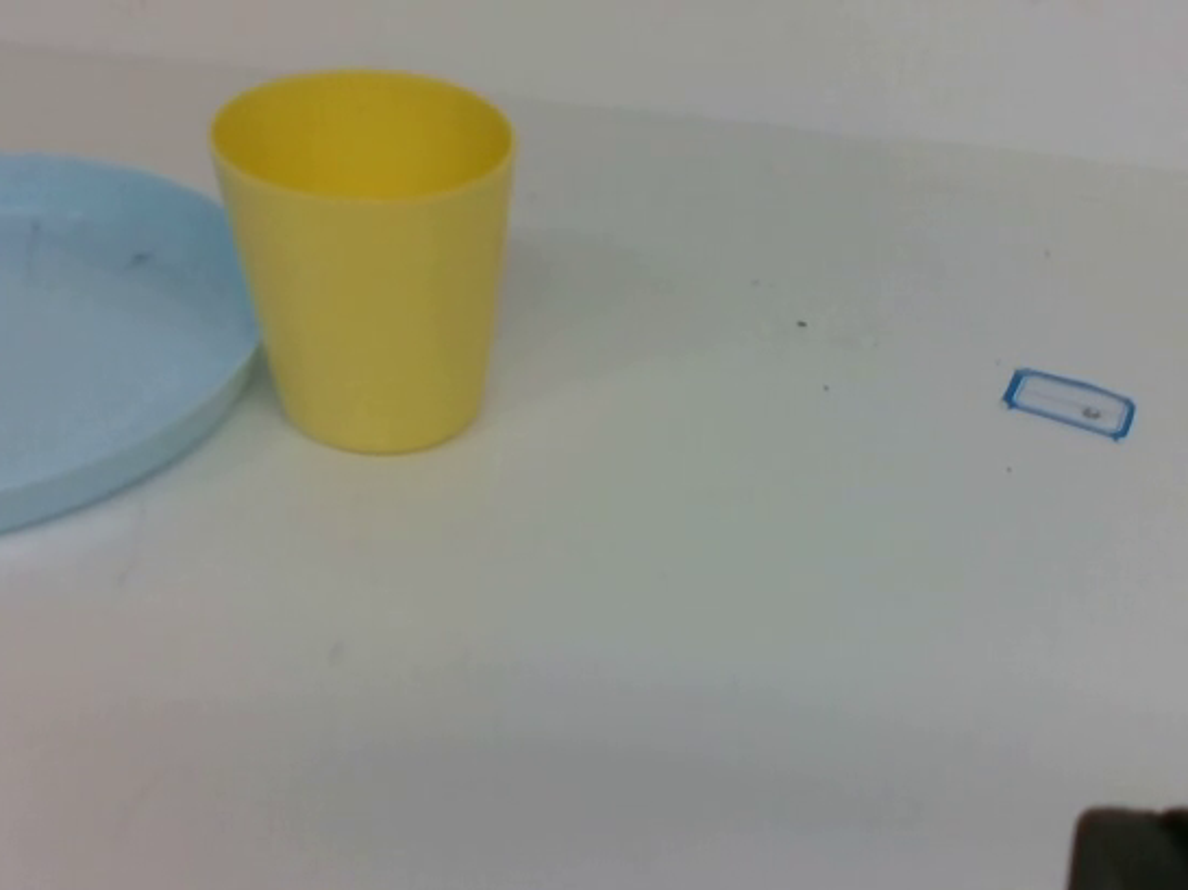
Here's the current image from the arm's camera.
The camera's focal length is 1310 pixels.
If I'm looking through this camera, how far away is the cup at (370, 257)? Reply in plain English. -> Roughly 325 millimeters from the viewpoint.
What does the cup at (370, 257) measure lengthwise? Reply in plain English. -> Best guess, 108 millimeters.
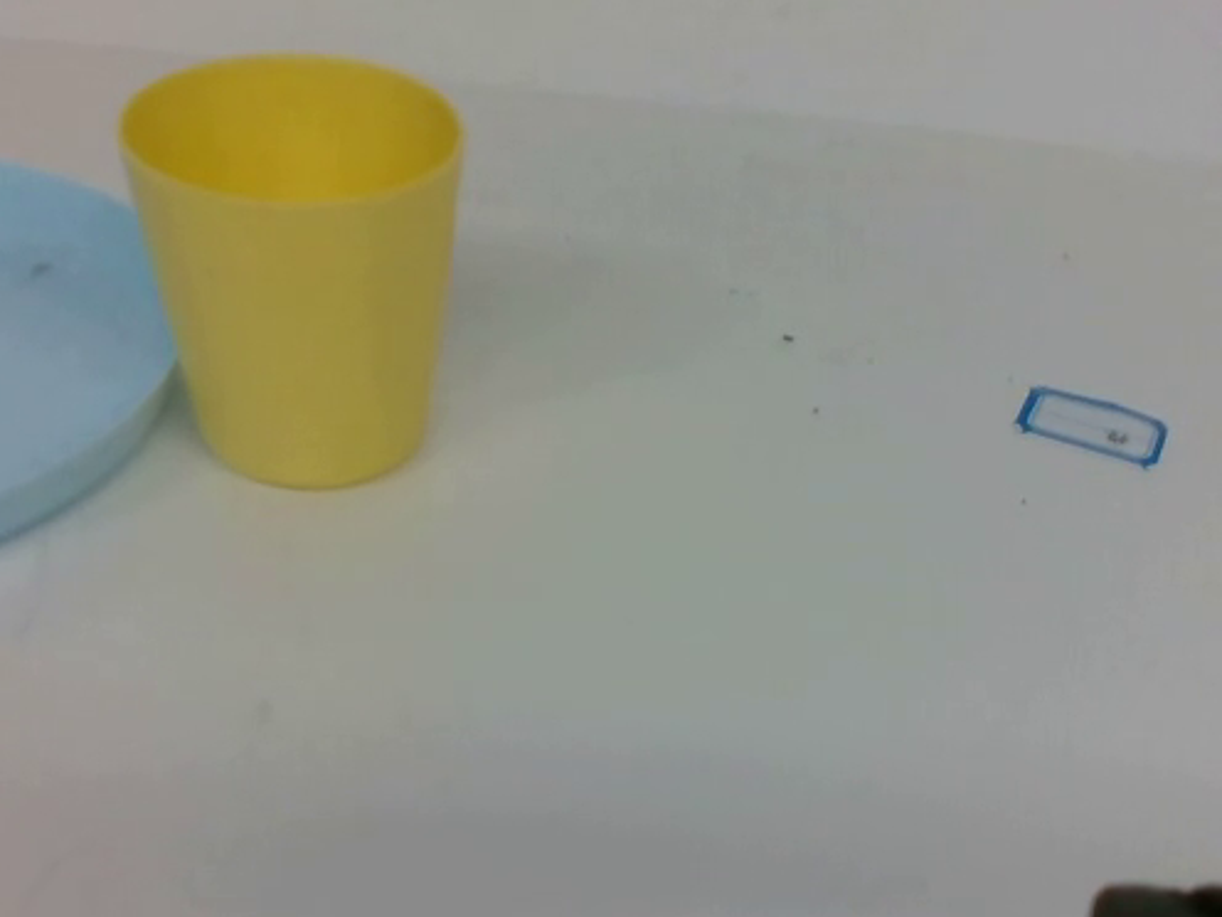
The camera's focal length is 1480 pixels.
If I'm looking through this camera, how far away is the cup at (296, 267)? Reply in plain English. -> Roughly 326 millimeters from the viewpoint.
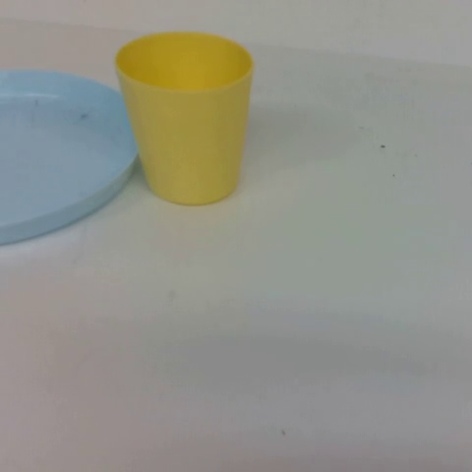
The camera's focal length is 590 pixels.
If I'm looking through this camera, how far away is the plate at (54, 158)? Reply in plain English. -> Roughly 401 millimeters from the viewpoint.
